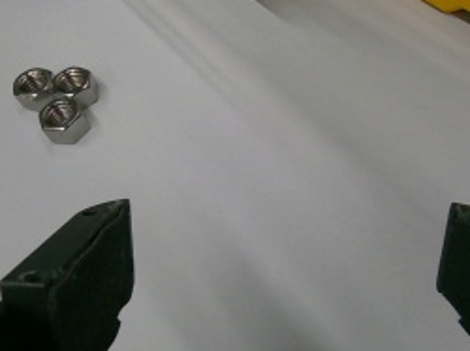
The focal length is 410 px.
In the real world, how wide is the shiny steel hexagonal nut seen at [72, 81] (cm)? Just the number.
2.4

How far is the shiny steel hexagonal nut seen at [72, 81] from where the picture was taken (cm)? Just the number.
22.0

